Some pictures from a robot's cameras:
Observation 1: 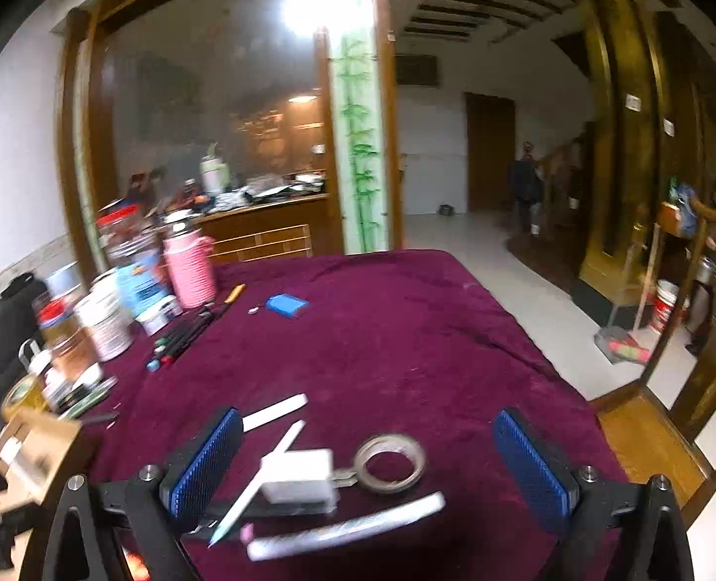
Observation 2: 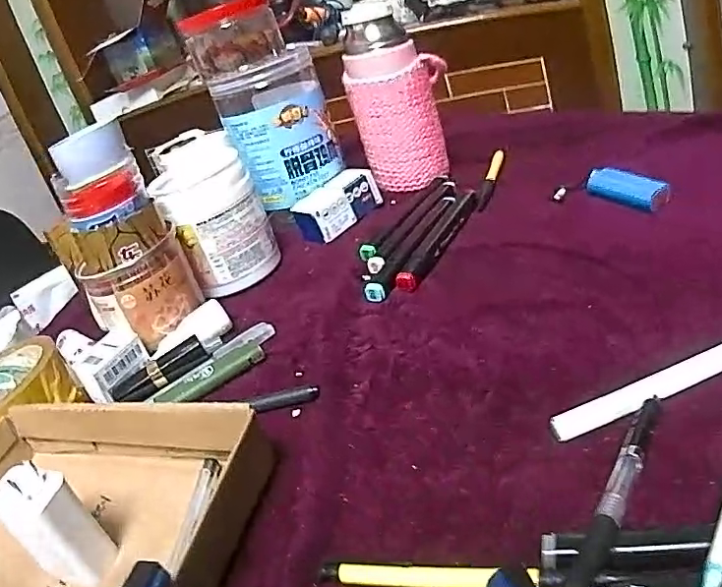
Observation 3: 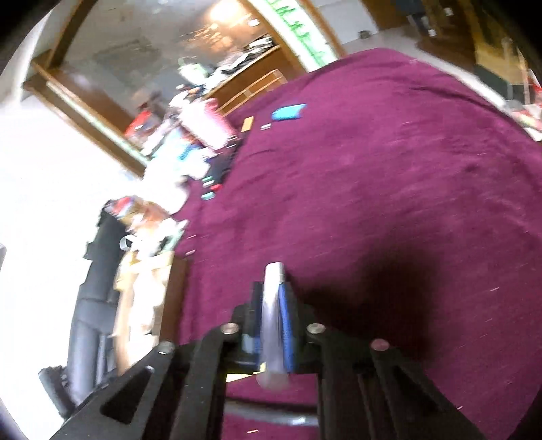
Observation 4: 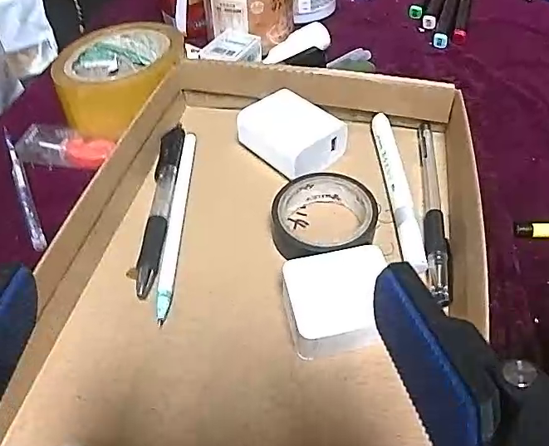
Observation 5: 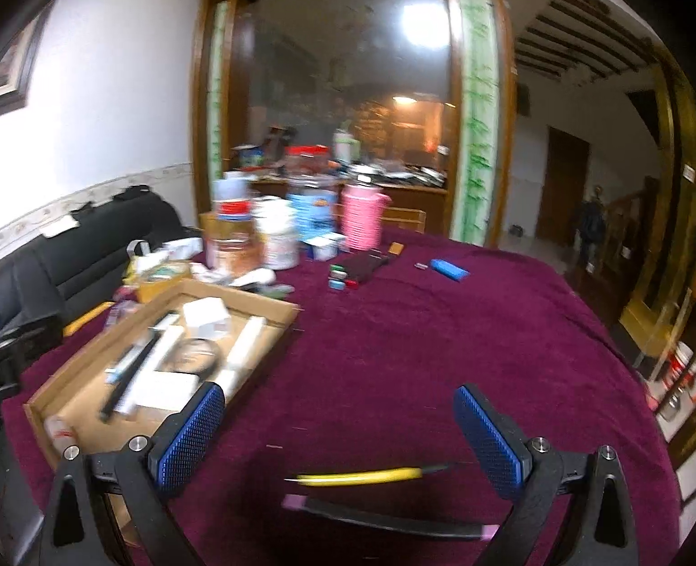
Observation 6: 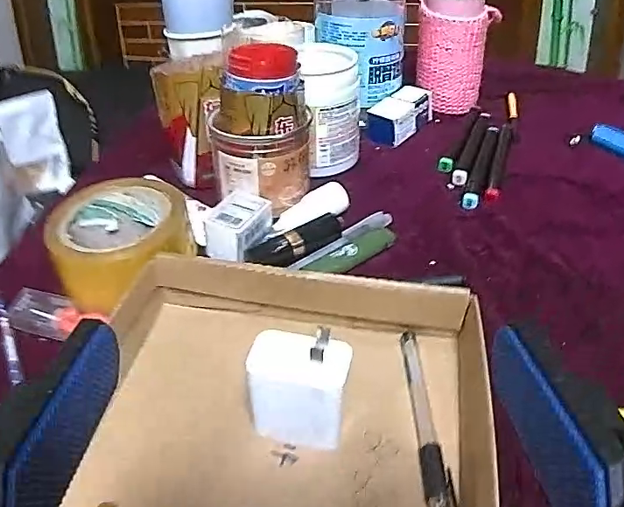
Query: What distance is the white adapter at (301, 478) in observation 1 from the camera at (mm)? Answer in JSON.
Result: {"estimate_mm": 176}
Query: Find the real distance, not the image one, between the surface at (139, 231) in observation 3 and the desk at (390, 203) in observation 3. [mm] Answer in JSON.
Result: {"estimate_mm": 474}
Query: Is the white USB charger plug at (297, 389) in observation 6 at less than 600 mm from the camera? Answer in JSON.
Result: {"estimate": true}
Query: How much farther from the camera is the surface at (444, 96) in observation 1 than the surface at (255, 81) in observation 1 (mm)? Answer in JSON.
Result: {"estimate_mm": 2778}
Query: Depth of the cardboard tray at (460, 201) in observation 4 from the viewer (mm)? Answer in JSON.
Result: {"estimate_mm": 274}
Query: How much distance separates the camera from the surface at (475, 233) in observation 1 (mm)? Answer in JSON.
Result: {"estimate_mm": 3560}
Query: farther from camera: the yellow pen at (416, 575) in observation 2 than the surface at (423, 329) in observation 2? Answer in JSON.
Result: {"estimate": false}
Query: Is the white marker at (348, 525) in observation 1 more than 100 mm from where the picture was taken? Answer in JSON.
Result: {"estimate": true}
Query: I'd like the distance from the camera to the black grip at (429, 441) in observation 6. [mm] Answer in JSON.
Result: {"estimate_mm": 268}
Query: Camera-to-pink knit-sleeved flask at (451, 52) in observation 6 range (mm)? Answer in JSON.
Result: {"estimate_mm": 549}
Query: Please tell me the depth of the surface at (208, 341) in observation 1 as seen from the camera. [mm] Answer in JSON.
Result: {"estimate_mm": 424}
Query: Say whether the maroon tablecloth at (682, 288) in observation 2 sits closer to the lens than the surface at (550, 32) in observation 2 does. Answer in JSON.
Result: {"estimate": true}
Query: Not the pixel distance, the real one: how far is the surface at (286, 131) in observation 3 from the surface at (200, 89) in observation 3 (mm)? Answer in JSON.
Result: {"estimate_mm": 986}
